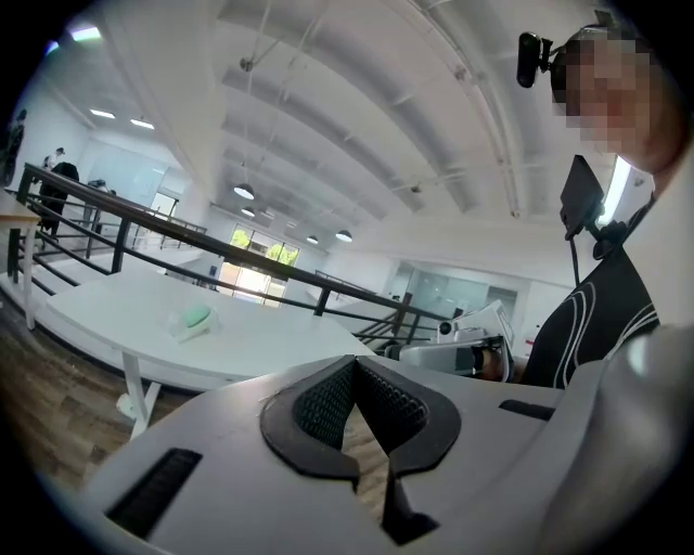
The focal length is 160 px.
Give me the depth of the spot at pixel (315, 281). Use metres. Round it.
1.1 metres
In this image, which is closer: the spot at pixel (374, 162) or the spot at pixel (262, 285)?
The spot at pixel (374, 162)
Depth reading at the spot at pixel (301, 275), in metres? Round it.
1.0 metres
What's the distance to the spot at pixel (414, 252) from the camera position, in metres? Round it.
4.2 metres
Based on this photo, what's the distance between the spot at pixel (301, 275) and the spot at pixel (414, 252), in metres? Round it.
3.9 metres
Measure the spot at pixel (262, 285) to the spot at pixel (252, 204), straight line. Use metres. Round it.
3.6 metres
